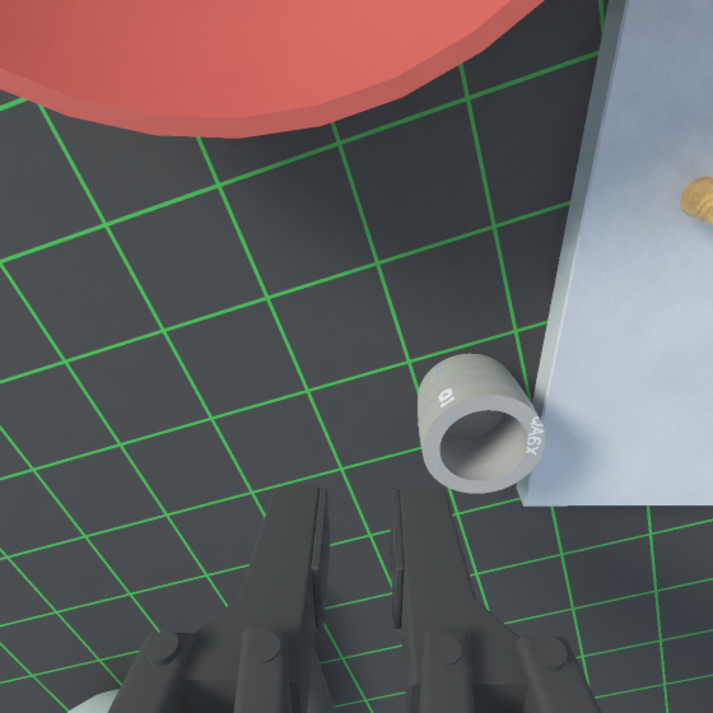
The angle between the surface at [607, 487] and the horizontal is 0°.
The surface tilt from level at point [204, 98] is 65°.
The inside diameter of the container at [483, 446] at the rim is 22 mm.
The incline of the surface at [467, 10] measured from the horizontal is 65°.
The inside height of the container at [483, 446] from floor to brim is 18 mm.
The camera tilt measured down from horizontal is 62°.
